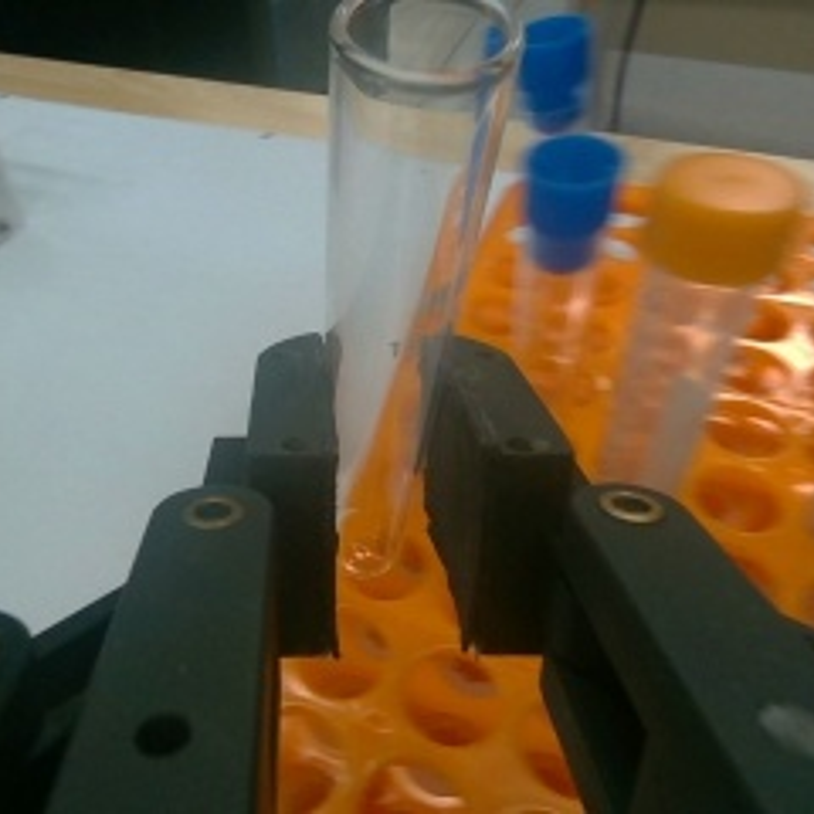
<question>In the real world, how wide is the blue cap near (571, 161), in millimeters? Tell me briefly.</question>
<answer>A gripper closing on the blue cap near (571, 161) needs an opening of about 13 millimeters.</answer>
